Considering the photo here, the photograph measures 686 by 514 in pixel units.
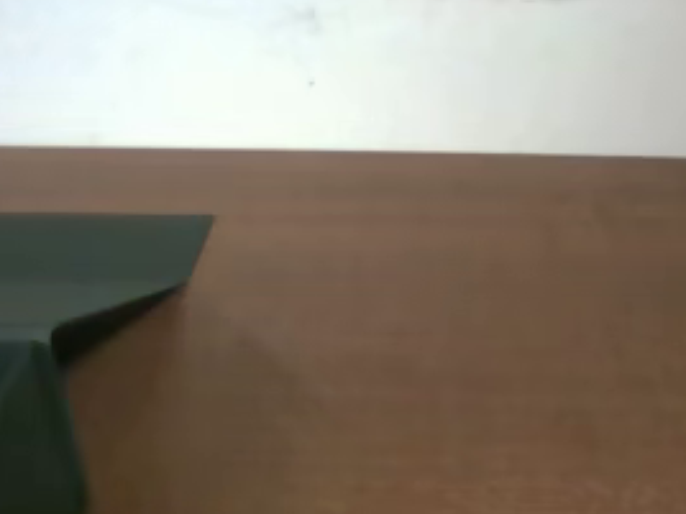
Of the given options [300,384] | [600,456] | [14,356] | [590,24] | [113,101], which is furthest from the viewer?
[113,101]

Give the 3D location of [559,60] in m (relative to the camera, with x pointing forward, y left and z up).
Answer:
(0.591, -0.156, 0.141)

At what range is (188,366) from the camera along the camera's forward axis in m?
0.41

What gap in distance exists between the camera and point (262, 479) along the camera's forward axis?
1.109 feet

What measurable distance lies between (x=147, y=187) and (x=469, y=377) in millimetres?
293

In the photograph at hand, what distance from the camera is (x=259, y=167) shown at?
607 mm

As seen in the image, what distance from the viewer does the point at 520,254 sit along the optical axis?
491 mm

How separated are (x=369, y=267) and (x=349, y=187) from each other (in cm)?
11.0

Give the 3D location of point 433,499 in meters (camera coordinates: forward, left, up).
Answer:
(0.326, -0.037, -0.097)

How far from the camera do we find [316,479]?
0.34 m

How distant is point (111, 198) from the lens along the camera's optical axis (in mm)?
569

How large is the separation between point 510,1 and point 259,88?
7.50 inches

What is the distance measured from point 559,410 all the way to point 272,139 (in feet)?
1.14

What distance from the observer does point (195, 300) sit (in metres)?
0.46

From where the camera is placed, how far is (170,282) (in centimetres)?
47.2

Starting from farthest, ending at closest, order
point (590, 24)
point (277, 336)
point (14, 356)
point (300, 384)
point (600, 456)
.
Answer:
1. point (590, 24)
2. point (277, 336)
3. point (300, 384)
4. point (600, 456)
5. point (14, 356)

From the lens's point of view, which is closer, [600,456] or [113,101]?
[600,456]

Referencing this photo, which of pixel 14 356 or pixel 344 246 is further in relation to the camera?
pixel 344 246

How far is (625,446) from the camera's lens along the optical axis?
1.143 feet

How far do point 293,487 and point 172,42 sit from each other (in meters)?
0.38

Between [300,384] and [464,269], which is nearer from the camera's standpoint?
[300,384]

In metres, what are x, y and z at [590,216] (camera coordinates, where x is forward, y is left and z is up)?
(0.532, -0.161, 0.026)

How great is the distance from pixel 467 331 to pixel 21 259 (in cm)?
26.8
